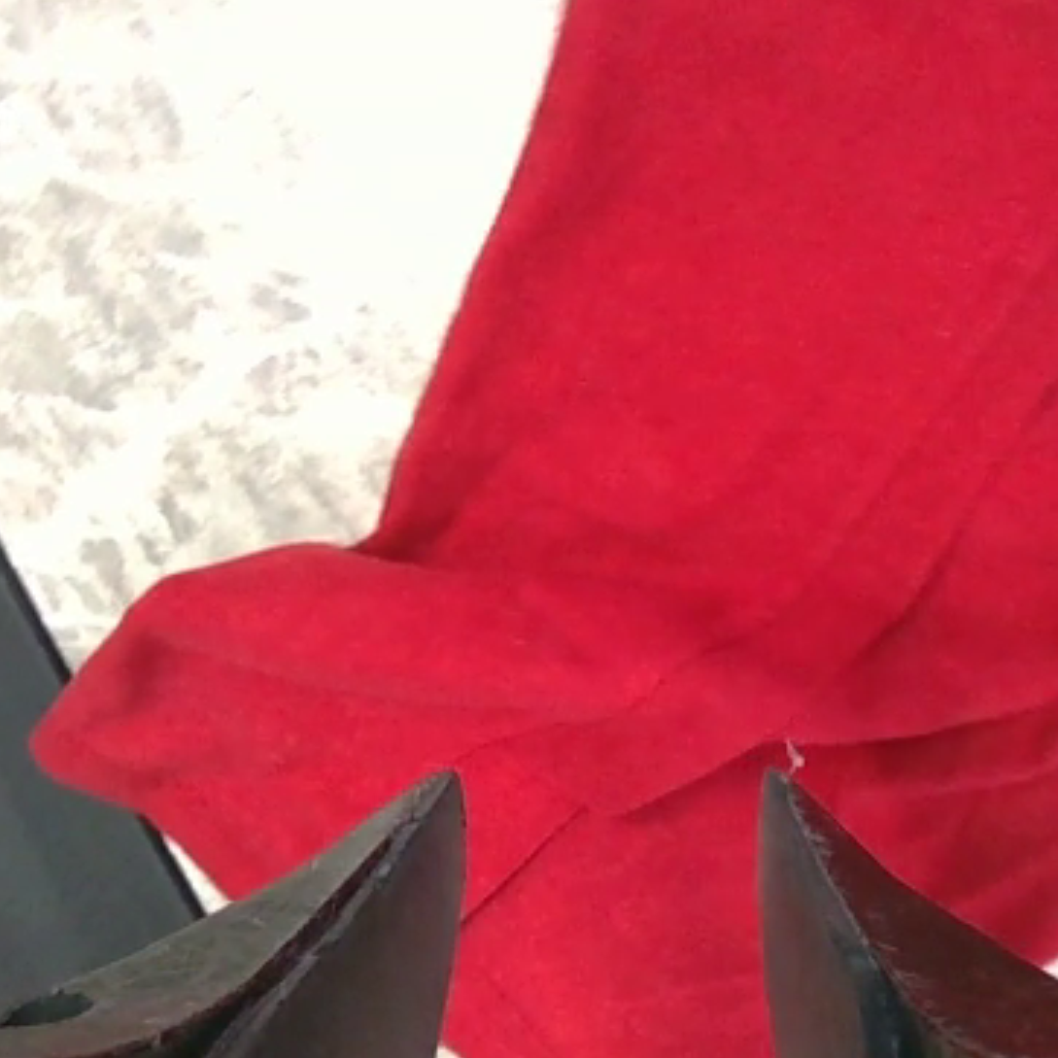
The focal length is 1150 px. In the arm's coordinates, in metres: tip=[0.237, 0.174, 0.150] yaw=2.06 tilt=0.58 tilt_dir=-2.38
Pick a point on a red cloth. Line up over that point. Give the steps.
Red cloth: pixel (995, 389)
Spot straight below the gripper: (729, 565)
Gap right in the image ≈ 0.057 m
Gap up in the image ≈ 0.043 m
Image right, in the arm's axes = (cos(yaw), sin(yaw)) = (cos(2.06), sin(2.06)) = (-0.470, 0.883)
Image up, in the arm's axes = (-sin(yaw), cos(yaw)) = (-0.883, -0.470)
Move = gap right · image right + gap up · image up = 0.057 · (-0.470, 0.883) + 0.043 · (-0.883, -0.470) = (-0.065, 0.030) m
New position = tip + move = (0.237, 0.174) + (-0.065, 0.030) = (0.172, 0.204) m
Distance to move = √((-0.065)² + 0.030²) = 0.072 m
Lined up before moving (within 0.02 m)? 0.072 ≥ 0.02, so no
